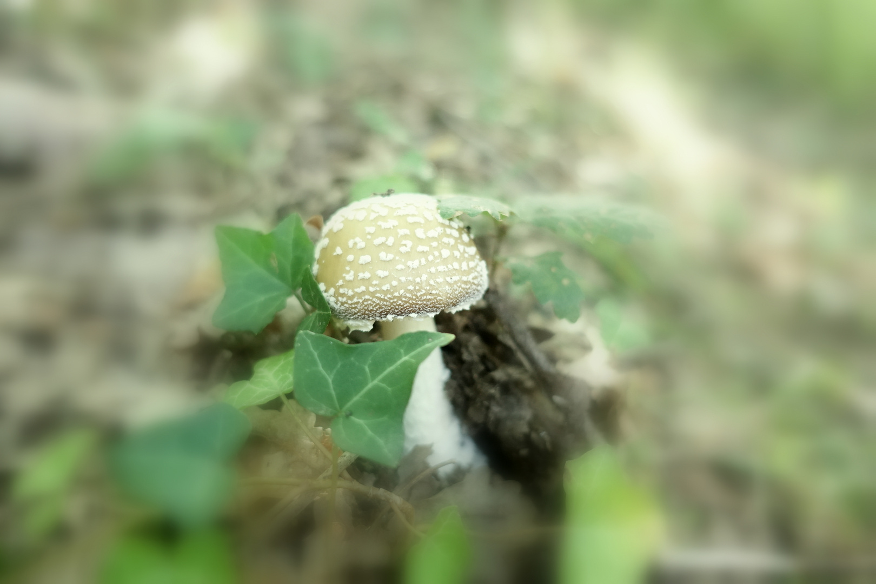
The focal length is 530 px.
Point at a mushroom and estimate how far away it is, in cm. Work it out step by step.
Pixel: (405, 297)
Edges: (374, 197), (458, 462)
Apparent size = √((458 - 374)² + (462 - 197)²) = 278 px
Real size ≈ 10.6 cm
Depth = focal length × real size / apparent size = 530 × 10.6 / 278 = 20.2 cm
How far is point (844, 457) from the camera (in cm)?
15.3
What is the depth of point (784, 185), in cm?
19.1
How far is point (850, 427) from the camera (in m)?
0.16
